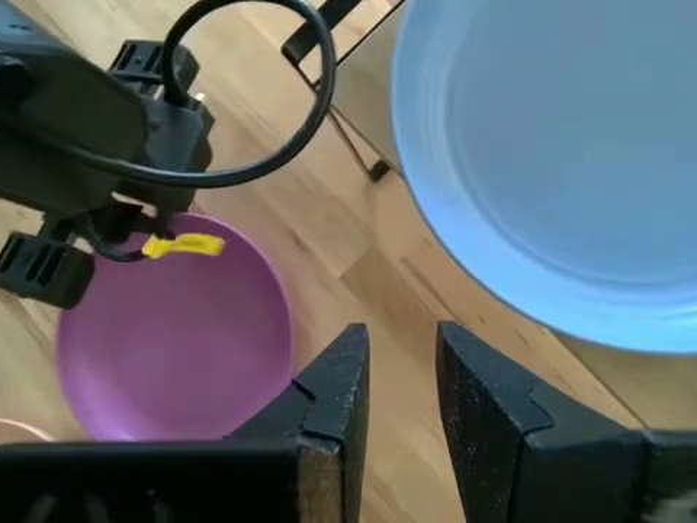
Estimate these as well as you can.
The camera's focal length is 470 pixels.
the surface at 148,100 to the surface at 546,284 dist: 0.219 meters
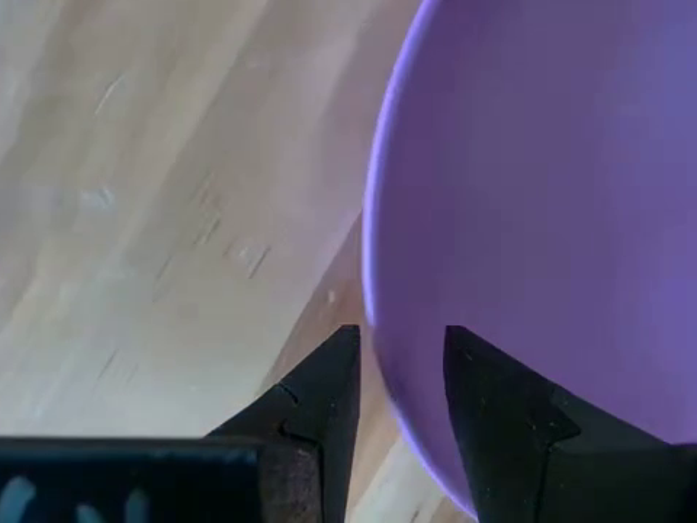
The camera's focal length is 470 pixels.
the surface at 575,284 to the surface at 510,442 dist: 0.086 meters
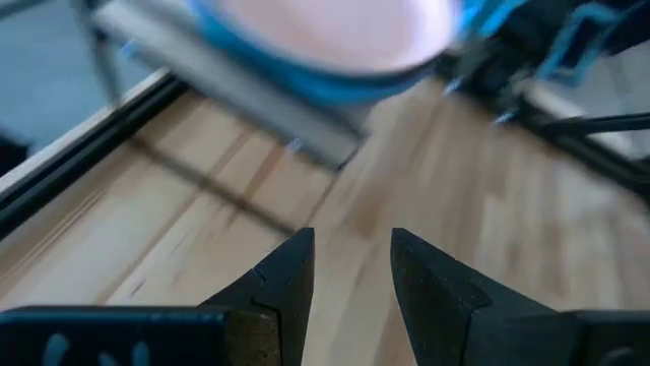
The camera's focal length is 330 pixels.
the surface at 194,237 to the surface at 499,286 dist: 0.290 meters
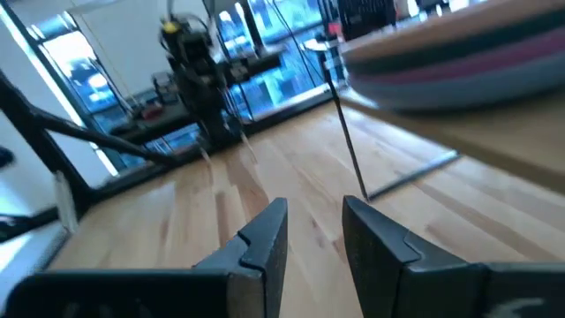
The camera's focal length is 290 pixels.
the surface at 313,242 to the surface at 304,291 dist: 0.067 meters
